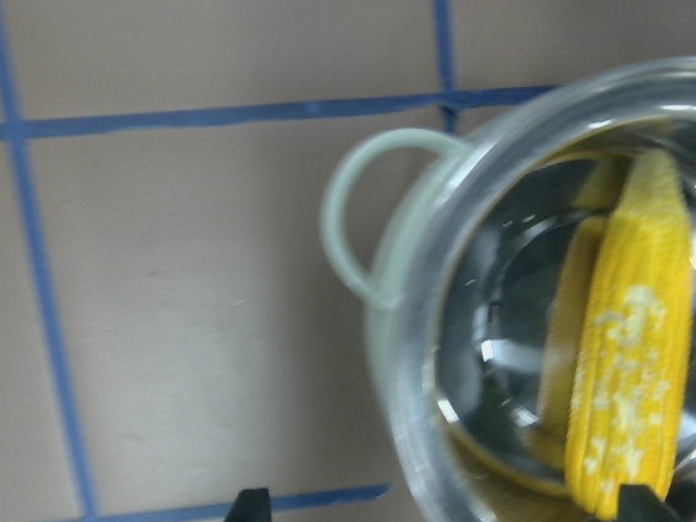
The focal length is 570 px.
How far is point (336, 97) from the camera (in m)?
0.326
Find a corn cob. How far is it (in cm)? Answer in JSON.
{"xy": [632, 358], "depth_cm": 28.2}
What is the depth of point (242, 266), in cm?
33.9
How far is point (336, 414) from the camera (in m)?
0.358
